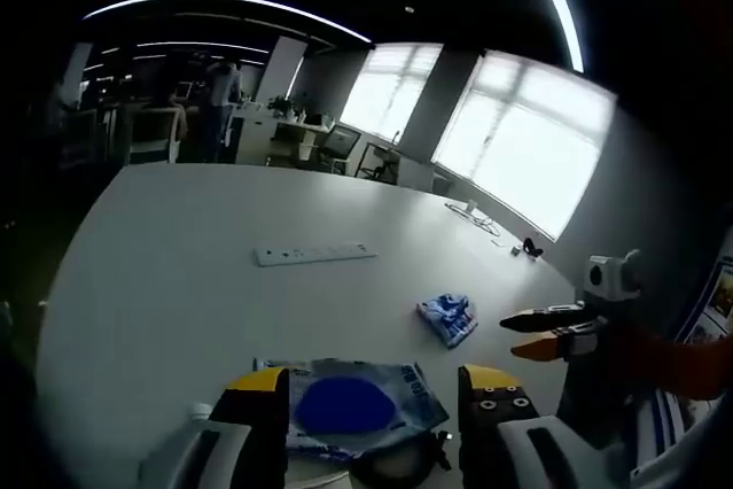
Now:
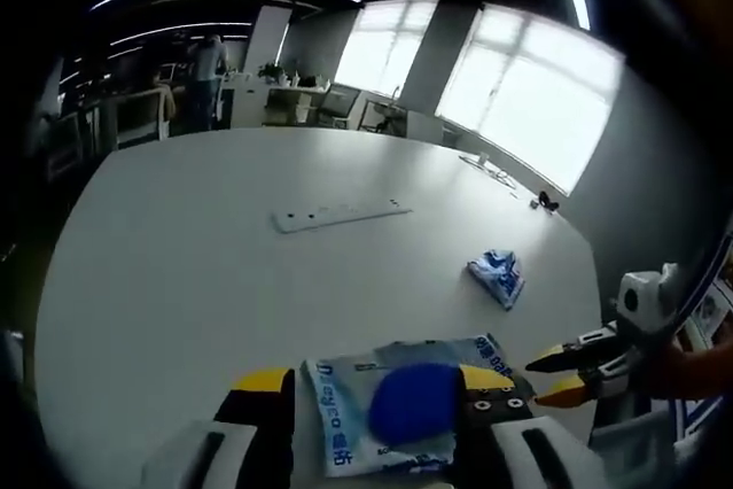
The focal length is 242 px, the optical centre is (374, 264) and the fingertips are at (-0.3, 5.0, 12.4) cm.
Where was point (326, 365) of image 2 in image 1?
[272, 365]
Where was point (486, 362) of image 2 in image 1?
[408, 385]
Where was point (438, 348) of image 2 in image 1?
[366, 368]
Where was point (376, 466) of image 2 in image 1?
[294, 445]
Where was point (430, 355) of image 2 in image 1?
[357, 372]
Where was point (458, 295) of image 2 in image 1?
[404, 332]
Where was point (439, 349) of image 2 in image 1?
[367, 369]
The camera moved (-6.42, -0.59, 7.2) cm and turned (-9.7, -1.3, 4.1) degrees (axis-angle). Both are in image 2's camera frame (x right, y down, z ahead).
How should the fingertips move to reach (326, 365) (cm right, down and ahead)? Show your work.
Match in image 1: (272, 365)
Lens distortion: too large to triangulate
Depth by eye ≈ 19.6 cm
Right of the camera ≈ -4.2 cm
Down from the camera ≈ 8.9 cm
From the fingertips = (right, down, depth) - fingertips = (-4.2, 8.9, 19.6) - (-0.3, 5.0, 12.4) = (-3.9, 3.9, 7.2) cm
If I closed now, would that point be between the fingertips? no
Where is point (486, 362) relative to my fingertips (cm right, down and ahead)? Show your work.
Match in image 1: (408, 385)
Lens distortion: too large to triangulate
Depth by eye ≈ 23.4 cm
Right of the camera ≈ 12.6 cm
Down from the camera ≈ 10.9 cm
From the fingertips = (right, down, depth) - fingertips = (12.6, 10.9, 23.4) - (-0.3, 5.0, 12.4) = (12.9, 5.9, 11.0) cm
If I closed now, would that point be between the fingertips? no
